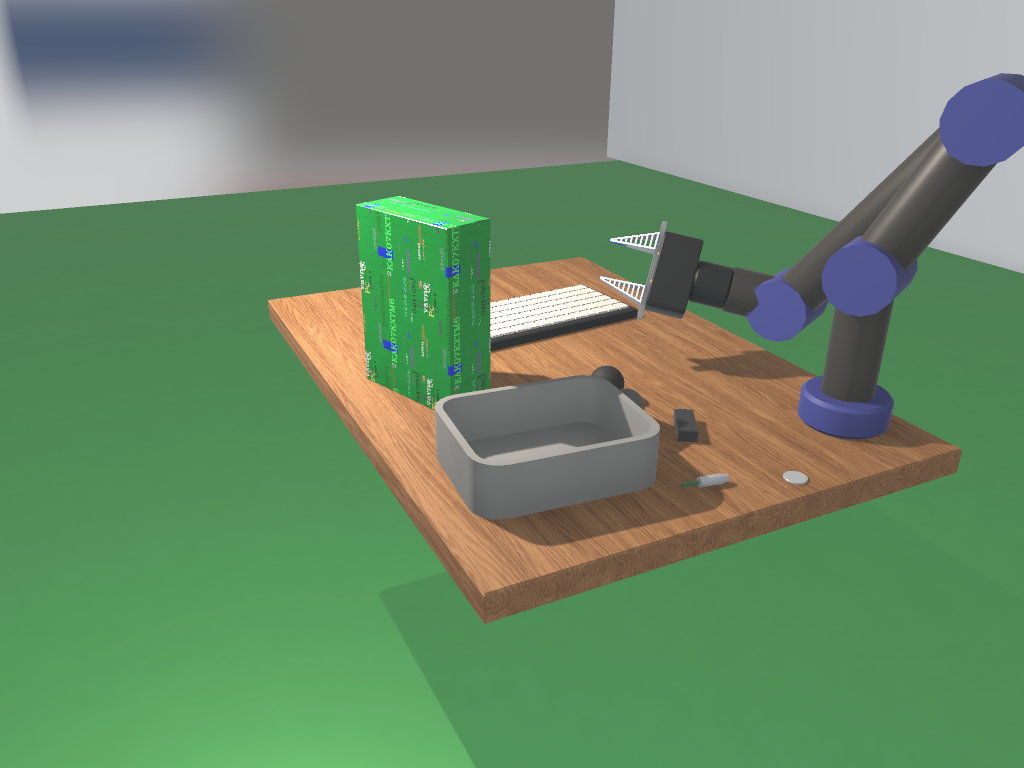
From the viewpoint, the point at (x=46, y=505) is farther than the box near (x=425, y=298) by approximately 111.7 centimeters.
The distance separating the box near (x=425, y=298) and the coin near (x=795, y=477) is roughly 41.2 centimeters.
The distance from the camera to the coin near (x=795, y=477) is 83.3 centimeters.
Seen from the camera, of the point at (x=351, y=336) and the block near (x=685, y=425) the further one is the point at (x=351, y=336).
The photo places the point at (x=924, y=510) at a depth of 204.7 centimeters.
